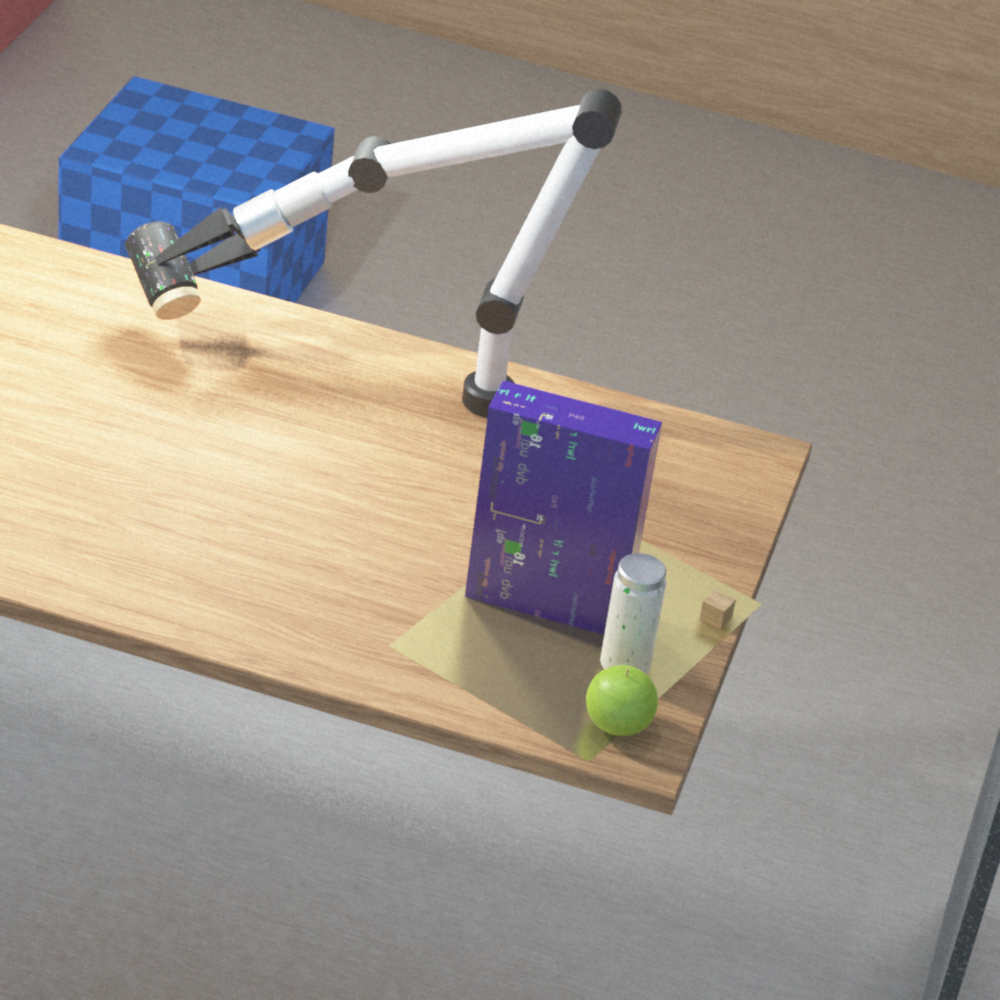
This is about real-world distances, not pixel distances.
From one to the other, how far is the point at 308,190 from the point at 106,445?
0.421 metres

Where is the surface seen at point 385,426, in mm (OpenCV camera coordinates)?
(-148, -95, 3492)

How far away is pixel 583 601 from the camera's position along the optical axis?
3.190 meters

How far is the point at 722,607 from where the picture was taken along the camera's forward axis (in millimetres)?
3228

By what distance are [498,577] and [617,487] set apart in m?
0.215

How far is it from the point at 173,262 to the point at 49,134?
199.4 centimetres

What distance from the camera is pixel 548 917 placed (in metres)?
3.861

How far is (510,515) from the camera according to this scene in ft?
10.323

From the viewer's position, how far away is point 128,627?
313.3 centimetres

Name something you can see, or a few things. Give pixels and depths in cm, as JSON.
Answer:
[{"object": "cube", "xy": [717, 609], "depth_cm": 322.7}, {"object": "box", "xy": [558, 504], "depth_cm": 311.7}]

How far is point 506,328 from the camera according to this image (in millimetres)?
3444

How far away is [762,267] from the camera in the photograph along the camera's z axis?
5281mm

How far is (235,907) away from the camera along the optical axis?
381.3 centimetres

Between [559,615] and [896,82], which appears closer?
[559,615]

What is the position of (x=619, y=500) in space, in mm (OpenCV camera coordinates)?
(137, 1, 3088)

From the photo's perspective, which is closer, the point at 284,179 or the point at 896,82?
the point at 284,179

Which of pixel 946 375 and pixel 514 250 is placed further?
pixel 946 375

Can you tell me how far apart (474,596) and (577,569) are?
0.144 m
